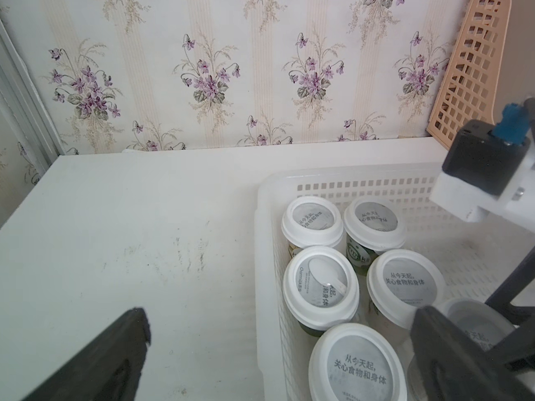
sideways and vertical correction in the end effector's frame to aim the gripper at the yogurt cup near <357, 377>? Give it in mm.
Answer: It's 56 mm to the right and 140 mm down in the gripper's frame.
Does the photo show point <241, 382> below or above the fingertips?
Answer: Point <241, 382> appears below the fingertips in the photo.
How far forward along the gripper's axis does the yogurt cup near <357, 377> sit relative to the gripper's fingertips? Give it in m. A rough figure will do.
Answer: It's 0.06 m.
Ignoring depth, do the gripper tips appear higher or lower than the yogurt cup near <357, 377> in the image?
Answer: The gripper tips are higher in the image.
